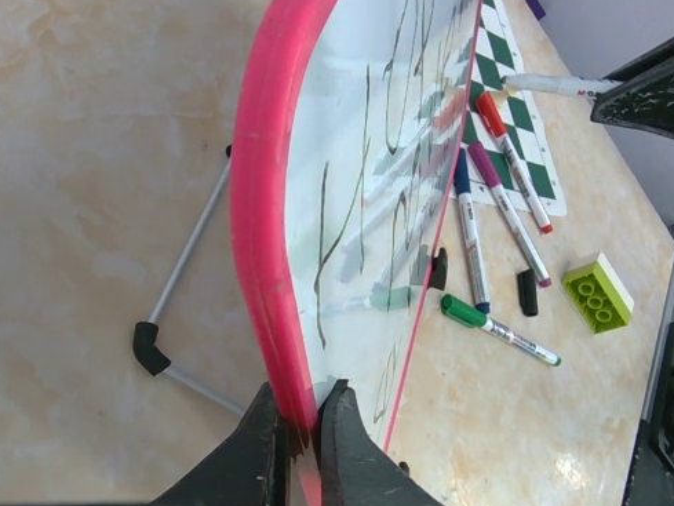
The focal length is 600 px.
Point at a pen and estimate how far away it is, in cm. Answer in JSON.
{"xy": [476, 152], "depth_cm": 51.4}
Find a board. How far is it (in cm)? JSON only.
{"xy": [496, 50], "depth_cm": 61.2}
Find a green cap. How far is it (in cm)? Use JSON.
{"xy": [456, 308], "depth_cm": 43.2}
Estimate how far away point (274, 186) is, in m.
0.084
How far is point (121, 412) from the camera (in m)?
0.268
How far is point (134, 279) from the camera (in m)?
0.290
